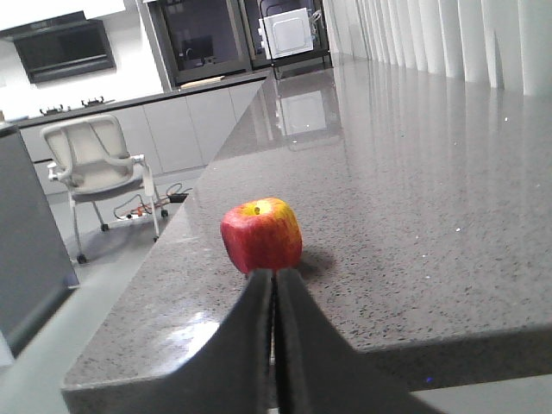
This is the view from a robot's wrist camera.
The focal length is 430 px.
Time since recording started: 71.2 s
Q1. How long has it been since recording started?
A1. It has been 71.2 seconds since recording started.

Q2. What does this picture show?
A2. A piece of fruit sits on a speckled stone countertop in a room with a chair and cabinets in the background.

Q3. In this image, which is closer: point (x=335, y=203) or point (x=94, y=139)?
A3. Point (x=335, y=203)

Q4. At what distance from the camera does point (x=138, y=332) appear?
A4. 0.332 meters

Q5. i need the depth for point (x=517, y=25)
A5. 0.838 meters

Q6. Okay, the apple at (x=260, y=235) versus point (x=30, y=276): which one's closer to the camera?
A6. The apple at (x=260, y=235)

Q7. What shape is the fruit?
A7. Roundish, with slightly flattened sides

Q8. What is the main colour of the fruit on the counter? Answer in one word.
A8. Red

